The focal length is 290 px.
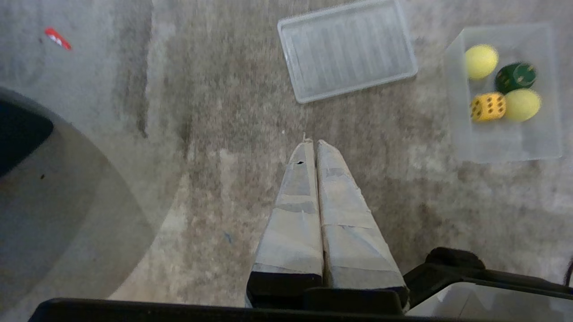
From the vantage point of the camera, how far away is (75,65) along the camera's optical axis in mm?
618

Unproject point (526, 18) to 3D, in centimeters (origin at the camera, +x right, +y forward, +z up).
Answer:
(53.1, 63.6, 32.8)

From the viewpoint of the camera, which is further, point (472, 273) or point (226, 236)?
point (226, 236)

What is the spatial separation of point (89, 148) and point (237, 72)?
1.170 ft

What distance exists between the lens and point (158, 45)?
621 millimetres

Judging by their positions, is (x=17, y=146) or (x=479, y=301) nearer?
(x=479, y=301)

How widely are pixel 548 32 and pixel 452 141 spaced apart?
26.4cm

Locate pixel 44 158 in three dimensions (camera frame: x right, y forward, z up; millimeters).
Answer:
(-524, 612, 14)

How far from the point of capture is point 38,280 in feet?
1.984

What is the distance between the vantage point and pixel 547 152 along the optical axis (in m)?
0.575

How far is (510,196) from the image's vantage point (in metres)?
0.625

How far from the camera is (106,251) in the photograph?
60.8cm

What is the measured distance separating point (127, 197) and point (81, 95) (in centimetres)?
24.3

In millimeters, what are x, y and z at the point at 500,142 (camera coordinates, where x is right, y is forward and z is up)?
(467, 627, 50)

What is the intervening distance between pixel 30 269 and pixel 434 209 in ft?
2.869

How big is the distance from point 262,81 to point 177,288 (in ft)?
1.574

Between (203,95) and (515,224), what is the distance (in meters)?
0.734

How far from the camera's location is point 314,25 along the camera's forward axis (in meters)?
0.626

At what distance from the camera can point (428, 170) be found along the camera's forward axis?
2.045 feet

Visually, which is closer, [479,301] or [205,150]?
[479,301]

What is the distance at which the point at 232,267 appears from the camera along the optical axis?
61.0cm
